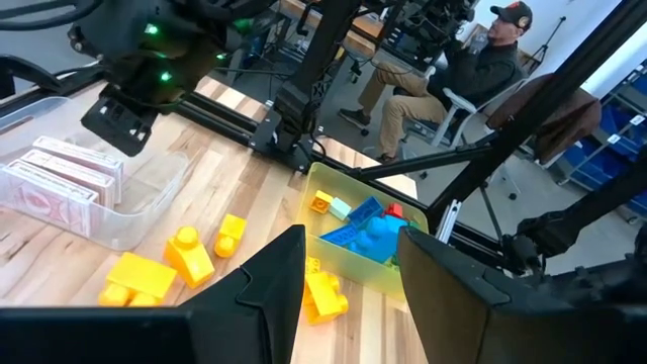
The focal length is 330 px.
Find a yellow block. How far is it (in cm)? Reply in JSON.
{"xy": [185, 252], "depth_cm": 40.5}
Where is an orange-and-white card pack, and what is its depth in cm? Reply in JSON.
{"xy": [77, 173], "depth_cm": 37.7}
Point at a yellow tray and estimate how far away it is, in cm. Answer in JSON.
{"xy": [345, 263], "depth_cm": 51.4}
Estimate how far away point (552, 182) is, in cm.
425.4
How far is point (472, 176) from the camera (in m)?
0.642
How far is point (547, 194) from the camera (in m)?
3.834
